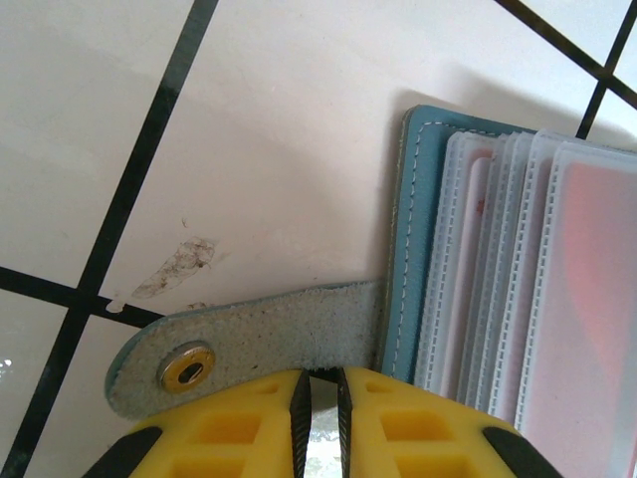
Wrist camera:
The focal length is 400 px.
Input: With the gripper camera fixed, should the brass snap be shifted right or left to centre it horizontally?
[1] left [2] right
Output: [2] right
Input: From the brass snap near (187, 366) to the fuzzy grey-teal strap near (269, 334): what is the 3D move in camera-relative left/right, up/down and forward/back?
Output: right by 1.6 cm, then up by 0.6 cm, then forward by 0.5 cm
